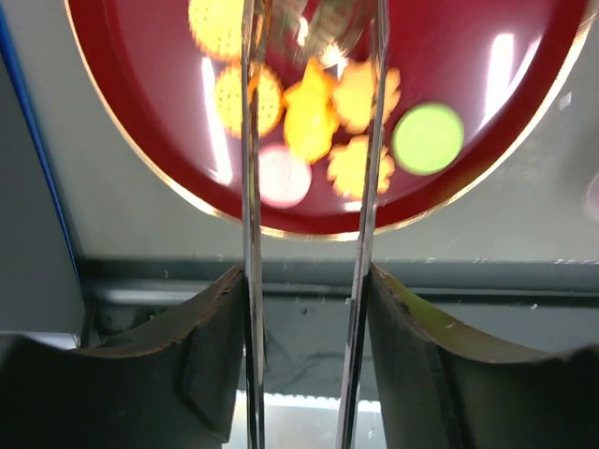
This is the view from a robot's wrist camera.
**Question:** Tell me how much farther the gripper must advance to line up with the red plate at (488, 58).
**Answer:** About 0.141 m, forward only.

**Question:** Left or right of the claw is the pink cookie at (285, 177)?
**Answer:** Easy: left.

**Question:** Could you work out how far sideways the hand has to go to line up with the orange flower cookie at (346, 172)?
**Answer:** Looks like 0.027 m to the right.

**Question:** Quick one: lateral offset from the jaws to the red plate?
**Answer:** Roughly 0.110 m to the right.

